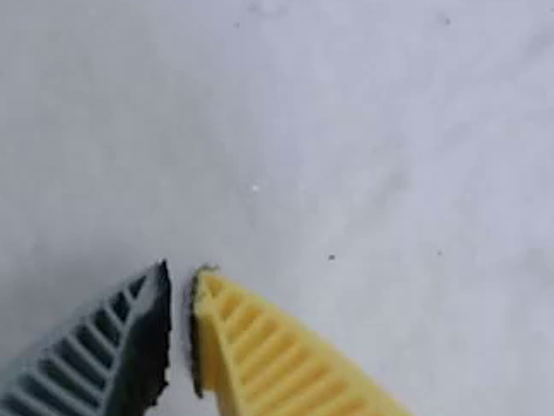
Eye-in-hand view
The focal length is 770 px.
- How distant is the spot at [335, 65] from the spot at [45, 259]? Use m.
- 0.073 meters.
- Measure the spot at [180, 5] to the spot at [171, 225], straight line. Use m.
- 0.047 meters.
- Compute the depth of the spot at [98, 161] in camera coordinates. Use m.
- 0.162 meters.
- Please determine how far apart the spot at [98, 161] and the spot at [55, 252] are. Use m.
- 0.021 meters.
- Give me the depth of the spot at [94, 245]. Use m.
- 0.161 meters.
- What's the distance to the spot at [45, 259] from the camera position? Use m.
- 0.162 meters.
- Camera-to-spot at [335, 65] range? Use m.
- 0.159 meters.
